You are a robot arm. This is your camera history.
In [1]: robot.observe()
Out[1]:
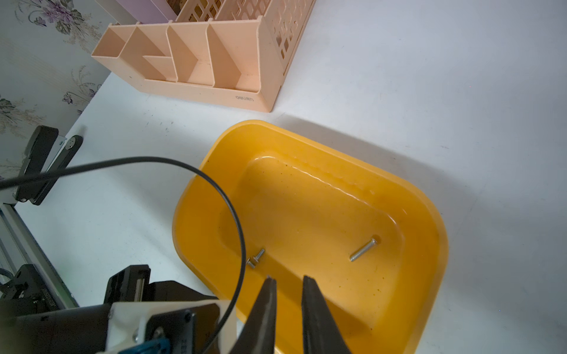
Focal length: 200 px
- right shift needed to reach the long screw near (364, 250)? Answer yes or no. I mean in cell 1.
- yes
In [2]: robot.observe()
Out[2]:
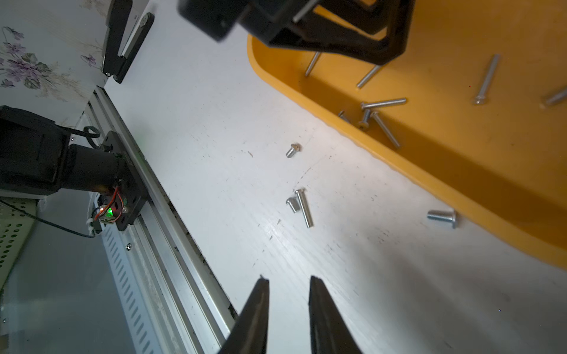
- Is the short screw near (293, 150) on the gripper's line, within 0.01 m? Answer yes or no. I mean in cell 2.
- no
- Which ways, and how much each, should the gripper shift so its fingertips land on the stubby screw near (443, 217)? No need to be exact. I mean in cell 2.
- 0.10 m to the right, 0.01 m up and 0.04 m forward, gripper frame.
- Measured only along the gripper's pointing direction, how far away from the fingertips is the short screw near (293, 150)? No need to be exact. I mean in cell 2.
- Approximately 0.12 m.
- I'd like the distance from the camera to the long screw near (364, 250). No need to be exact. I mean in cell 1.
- The camera is 0.21 m from the long screw near (364, 250).
